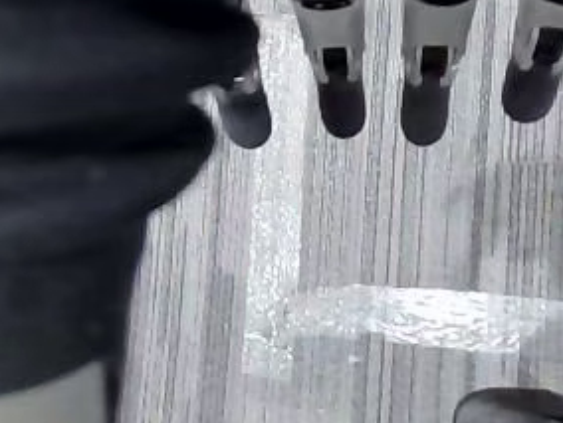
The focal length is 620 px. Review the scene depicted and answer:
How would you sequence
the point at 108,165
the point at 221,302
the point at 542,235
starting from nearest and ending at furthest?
the point at 108,165
the point at 542,235
the point at 221,302

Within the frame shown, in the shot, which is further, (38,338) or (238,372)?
(238,372)

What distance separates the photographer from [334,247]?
662 mm

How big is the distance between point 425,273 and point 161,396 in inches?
12.93

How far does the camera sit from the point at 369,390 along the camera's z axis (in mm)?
643

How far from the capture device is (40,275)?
73mm

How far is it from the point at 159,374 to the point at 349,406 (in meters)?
0.220

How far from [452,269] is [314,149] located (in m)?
0.193

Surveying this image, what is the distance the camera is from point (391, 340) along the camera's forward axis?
0.639 meters

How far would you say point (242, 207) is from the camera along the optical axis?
696 mm

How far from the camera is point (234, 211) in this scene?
69.8 cm

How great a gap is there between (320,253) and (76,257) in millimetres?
596

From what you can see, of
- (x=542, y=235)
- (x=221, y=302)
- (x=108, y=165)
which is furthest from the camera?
(x=221, y=302)

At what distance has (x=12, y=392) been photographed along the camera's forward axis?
0.245ft

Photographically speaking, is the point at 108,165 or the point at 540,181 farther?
the point at 540,181

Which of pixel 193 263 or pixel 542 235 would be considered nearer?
pixel 542 235

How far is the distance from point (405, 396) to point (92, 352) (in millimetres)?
596

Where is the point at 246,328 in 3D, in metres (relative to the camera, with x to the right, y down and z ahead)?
(-0.038, 0.129, 0.688)

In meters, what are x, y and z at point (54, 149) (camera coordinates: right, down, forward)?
(-0.023, -0.006, 0.066)

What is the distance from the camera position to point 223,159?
0.703 metres

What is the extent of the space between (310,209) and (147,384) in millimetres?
273

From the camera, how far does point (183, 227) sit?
715 mm

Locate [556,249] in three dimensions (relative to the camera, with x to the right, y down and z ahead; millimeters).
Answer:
(270, 37, 596)
